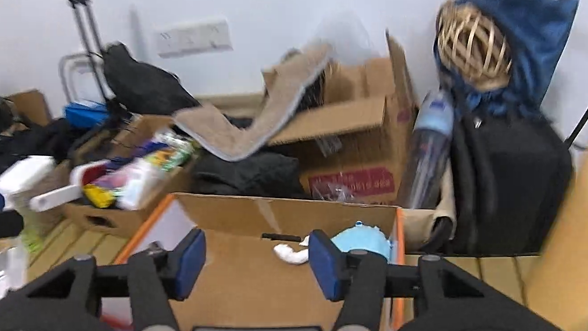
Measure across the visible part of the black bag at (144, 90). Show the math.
Actual size ≈ 13.9 cm
Opposite edges: (131, 112), (158, 68)
Apparent size = √((158 - 131)² + (112 - 68)²) = 52 px
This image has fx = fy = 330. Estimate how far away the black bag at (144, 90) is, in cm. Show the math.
Distance from the camera = focal length × actual size / apparent size = 330 × 13.9 / 52 = 88.2 cm
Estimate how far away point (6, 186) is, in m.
0.497
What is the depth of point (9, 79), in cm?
128.3
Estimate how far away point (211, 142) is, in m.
0.582
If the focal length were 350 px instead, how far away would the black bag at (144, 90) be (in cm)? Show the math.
Distance from the camera = focal length × actual size / apparent size = 350 × 13.9 / 52 = 93.6 cm
